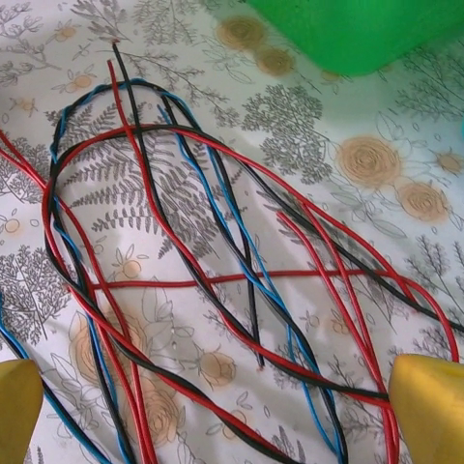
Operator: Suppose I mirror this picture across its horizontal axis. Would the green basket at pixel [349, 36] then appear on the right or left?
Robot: right
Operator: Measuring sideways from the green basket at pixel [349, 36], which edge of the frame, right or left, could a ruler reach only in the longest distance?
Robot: left
